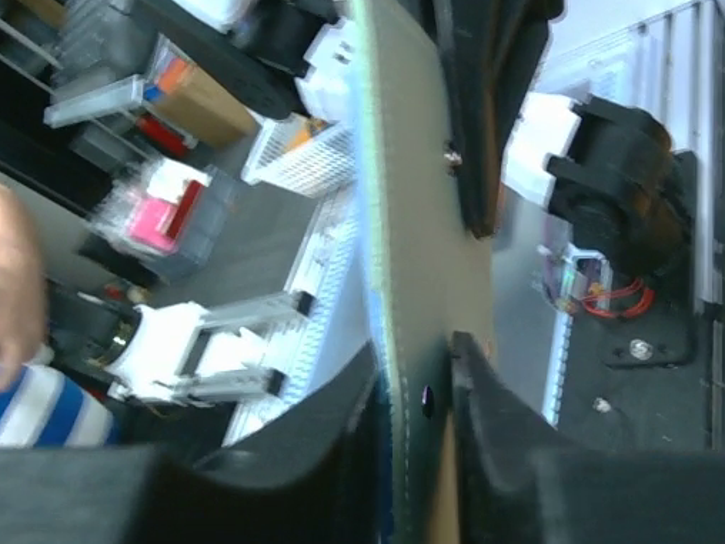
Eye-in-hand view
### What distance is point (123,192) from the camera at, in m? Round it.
3.8 m

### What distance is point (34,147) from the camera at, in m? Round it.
4.2 m

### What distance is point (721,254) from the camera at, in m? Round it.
0.4 m

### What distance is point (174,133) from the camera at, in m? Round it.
4.6 m

